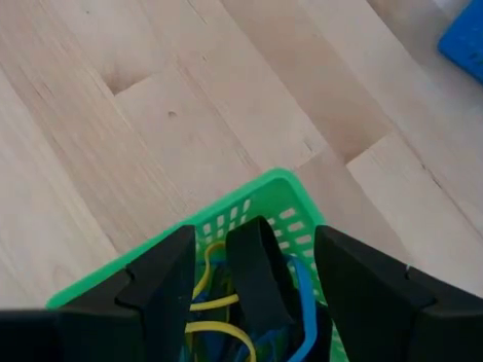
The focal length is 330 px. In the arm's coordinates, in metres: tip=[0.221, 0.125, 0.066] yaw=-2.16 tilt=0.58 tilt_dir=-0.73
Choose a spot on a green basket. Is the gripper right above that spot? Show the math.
Green basket: pixel (239, 206)
Going straight down, the gripper lands at: (241, 245)
Offset right in the picture ≈ -0.003 m
Offset up in the picture ≈ 0.016 m
Picture right, in the arm's axes = (cos(yaw), sin(yaw)) = (cos(-2.16), sin(-2.16)) = (-0.556, -0.831)
Picture up, in the arm's axes = (-sin(yaw), cos(yaw)) = (0.831, -0.556)
Move = offset right × picture right + offset up × picture up = -0.003 × (-0.556, -0.831) + 0.016 × (0.831, -0.556) = (0.015, -0.006) m
Goal = tip + move = (0.221, 0.125) + (0.015, -0.006) = (0.236, 0.119) m
Length of the move = √(0.015² + (-0.006)²) = 0.016 m
Lined up (within 0.02 m)? 0.016 < 0.02, so yes
